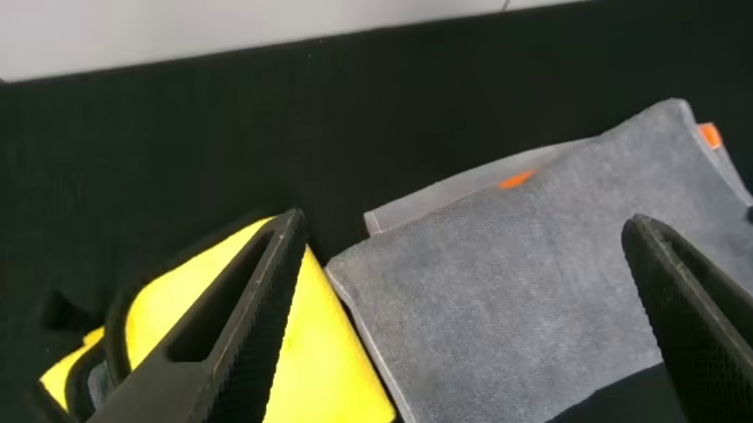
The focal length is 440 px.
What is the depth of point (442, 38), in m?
0.38
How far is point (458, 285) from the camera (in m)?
0.32
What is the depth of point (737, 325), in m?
0.09
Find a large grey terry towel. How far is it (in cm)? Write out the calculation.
Pixel: (488, 292)
Endpoints: (524, 183), (624, 376)
Size in pixels = √((624 - 524)² + (376 - 183)²) = 217 px
Physical size ≈ 16.2 cm
Distance = focal length · physical size / size in pixels = 440 · 16.2 / 217 = 32.8 cm
